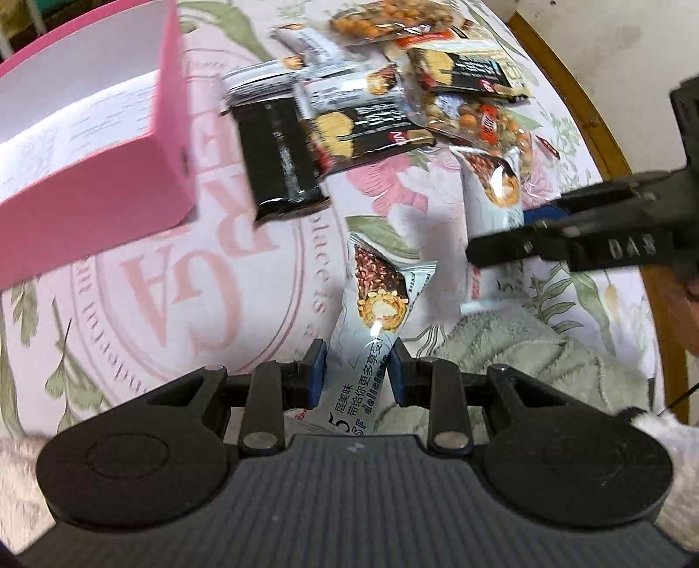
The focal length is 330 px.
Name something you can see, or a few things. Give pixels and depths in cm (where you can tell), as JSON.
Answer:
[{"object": "grey fuzzy cloth", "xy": [524, 349]}, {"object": "black bar", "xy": [279, 153], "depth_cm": 25.4}, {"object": "open pink box", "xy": [171, 144]}, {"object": "white chocolate-roll snack bar", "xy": [375, 315], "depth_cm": 14.4}]

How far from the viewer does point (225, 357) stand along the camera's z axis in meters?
0.219

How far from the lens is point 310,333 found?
0.773ft

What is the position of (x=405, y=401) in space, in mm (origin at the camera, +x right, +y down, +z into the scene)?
(18, 44, 103)

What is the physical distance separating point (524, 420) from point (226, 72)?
37.0 cm

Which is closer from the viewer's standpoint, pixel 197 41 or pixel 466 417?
pixel 466 417

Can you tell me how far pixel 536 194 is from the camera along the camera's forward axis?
0.313 metres

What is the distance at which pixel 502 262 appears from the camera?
168mm

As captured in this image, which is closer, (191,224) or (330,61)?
(191,224)

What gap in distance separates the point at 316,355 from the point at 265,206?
15.2cm

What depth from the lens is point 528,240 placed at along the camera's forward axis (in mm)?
148

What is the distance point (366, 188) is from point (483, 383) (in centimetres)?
21.3

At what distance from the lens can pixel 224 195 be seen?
249mm

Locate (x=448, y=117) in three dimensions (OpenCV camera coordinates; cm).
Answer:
(9.5, -15.4, 29.2)

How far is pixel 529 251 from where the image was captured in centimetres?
14.9

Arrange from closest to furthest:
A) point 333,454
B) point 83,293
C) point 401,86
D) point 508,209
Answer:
1. point 333,454
2. point 508,209
3. point 83,293
4. point 401,86

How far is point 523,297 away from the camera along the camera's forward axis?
189 millimetres

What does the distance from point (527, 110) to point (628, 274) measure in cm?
28.5
